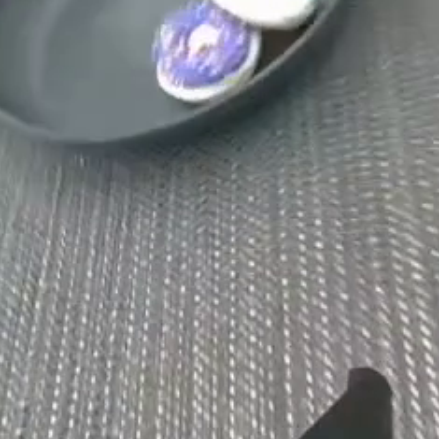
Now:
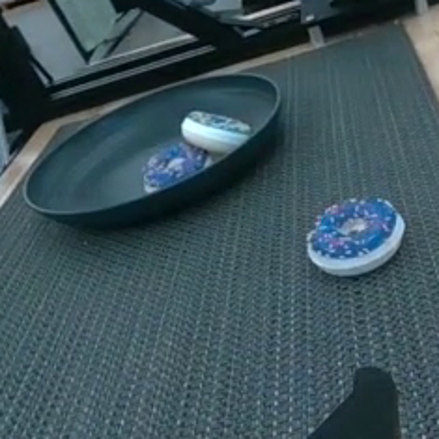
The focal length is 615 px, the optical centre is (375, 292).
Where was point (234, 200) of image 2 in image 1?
[299, 111]
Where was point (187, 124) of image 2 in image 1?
out of view
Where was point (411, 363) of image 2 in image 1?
out of view
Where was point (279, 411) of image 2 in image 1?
out of view
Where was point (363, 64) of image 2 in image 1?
out of view
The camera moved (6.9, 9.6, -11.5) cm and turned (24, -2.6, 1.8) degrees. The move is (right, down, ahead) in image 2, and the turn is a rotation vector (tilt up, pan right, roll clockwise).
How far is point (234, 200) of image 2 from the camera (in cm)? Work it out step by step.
Match in image 1: (299, 111)
Lens distortion: small
Corrected for the turn = (299, 111) rotated by (-24, 2.6, -1.8) degrees = (328, 376)
Disparity in y = 376 − 200 = 176 px
Pixels from centre = 376 − 292 = 84 px
Depth = (focal length × move down − pixels from centre × move ahead) ÷ disparity = (615 × 9.6 − 84 × (-11.5)) ÷ 176 = (5904 − (-966)) ÷ 176 = 6870 ÷ 176 = 39.0 cm
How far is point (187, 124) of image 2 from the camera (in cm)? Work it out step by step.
Match in image 1: out of view, so can't triangulate
Estimated depth ≈ 41.8 cm
